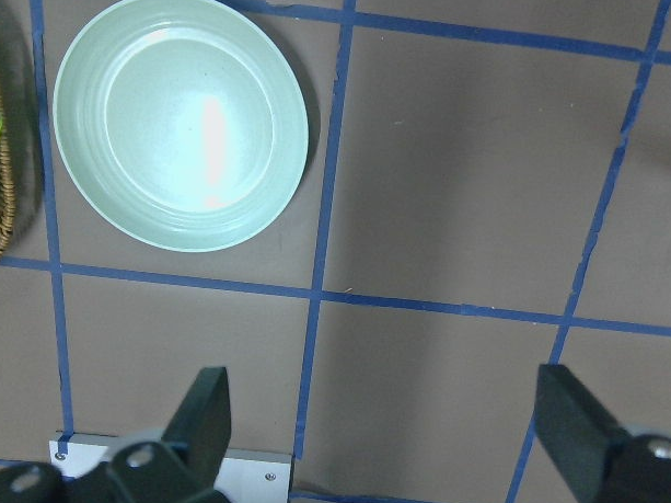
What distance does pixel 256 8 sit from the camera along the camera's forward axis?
0.39 m

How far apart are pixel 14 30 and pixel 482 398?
52.0cm

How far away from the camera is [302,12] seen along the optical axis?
38.9 cm

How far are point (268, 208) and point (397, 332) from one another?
172 millimetres

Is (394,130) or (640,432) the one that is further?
(640,432)

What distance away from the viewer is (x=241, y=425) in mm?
528

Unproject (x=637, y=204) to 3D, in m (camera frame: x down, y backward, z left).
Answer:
(-0.041, -0.438, -0.262)

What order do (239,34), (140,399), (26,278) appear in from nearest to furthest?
(239,34), (26,278), (140,399)

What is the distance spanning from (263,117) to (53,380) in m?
0.34

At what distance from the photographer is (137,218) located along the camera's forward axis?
1.419ft

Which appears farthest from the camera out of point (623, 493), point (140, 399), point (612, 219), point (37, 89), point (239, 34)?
point (140, 399)

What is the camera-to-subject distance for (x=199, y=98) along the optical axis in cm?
40.8

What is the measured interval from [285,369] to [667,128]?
39.9cm

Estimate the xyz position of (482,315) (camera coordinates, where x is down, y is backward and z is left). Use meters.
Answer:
(0.060, -0.478, -0.138)

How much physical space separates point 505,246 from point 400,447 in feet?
0.79

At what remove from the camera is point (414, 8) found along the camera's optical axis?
38.6 cm

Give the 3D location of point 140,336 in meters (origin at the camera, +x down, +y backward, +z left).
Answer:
(0.082, -0.492, 0.186)

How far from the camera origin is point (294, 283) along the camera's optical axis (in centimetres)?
46.9

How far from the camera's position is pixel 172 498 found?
3.26 inches

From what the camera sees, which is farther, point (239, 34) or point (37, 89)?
point (37, 89)

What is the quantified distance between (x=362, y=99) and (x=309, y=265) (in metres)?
0.15

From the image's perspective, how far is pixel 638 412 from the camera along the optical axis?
0.51 meters

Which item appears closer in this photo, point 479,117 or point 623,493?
point 623,493
